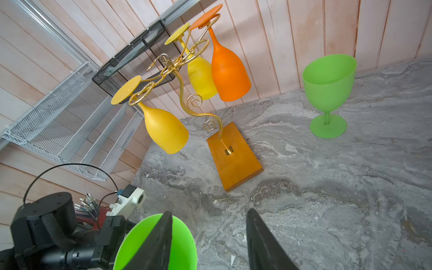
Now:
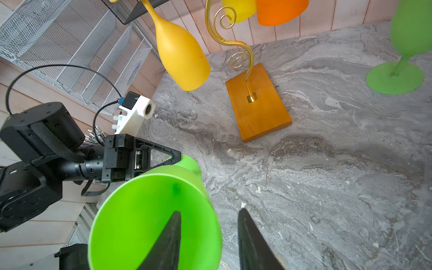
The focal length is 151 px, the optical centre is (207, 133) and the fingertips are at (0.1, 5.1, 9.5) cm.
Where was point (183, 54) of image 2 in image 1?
[165, 128]
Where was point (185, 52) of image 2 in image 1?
[167, 127]
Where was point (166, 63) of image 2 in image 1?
[153, 136]
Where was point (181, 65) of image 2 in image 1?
[165, 136]
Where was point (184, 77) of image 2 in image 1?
[167, 145]
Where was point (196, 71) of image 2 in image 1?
[176, 139]
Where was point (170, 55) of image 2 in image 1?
[155, 130]
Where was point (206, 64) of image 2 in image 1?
[185, 132]
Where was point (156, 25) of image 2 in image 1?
[144, 111]
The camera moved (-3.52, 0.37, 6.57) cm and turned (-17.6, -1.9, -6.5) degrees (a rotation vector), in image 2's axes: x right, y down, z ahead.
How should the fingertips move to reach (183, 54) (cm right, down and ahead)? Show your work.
Match in image 1: (165, 128)
Lens distortion: small, but non-square pixels can throw off triangulation
Depth ≈ 26.0 cm
Right of the camera ≈ -4.1 cm
Down from the camera ≈ -12.7 cm
From the fingertips = (right, down, depth) − fingertips = (-4.1, -12.7, 26.0) − (0.1, 5.1, 9.5) = (-4.2, -17.8, 16.5) cm
Between the fingers? no
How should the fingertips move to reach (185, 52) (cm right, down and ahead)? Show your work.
Match in image 1: (167, 127)
Lens distortion: small, but non-square pixels can throw off triangulation
Depth ≈ 26.0 cm
Right of the camera ≈ -3.7 cm
Down from the camera ≈ -12.9 cm
From the fingertips = (right, down, depth) − fingertips = (-3.7, -12.9, 26.0) − (0.1, 5.1, 9.5) = (-3.8, -18.0, 16.5) cm
Between the fingers? no
